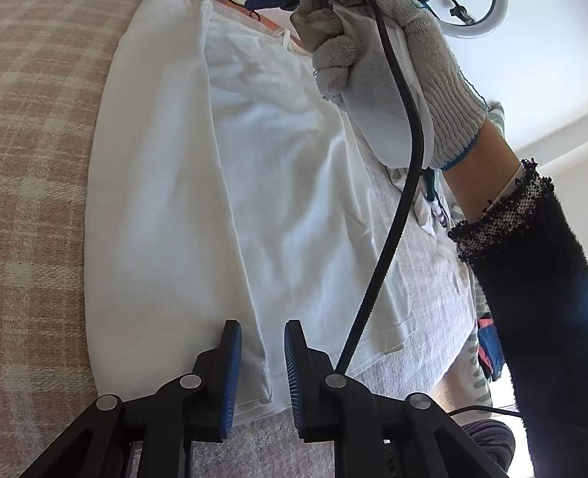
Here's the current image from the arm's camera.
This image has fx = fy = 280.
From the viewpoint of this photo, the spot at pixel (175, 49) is 16.8 centimetres away.
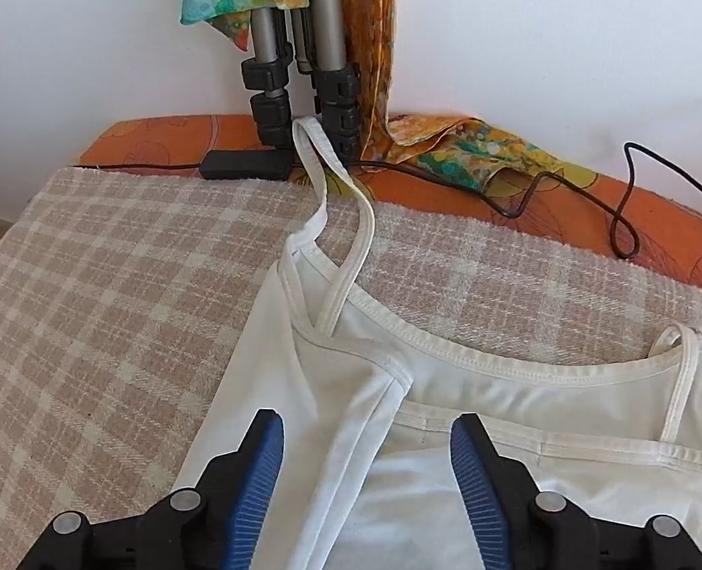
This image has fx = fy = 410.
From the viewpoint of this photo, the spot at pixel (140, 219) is 26.2 centimetres away.
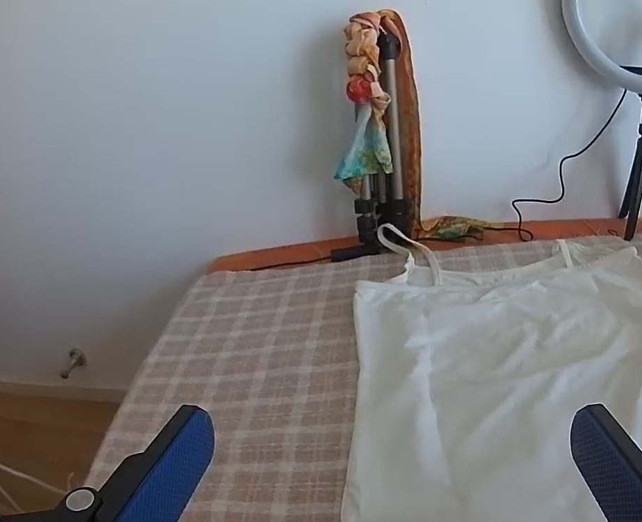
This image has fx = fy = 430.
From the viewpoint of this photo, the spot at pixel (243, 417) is 36.4 centimetres away.
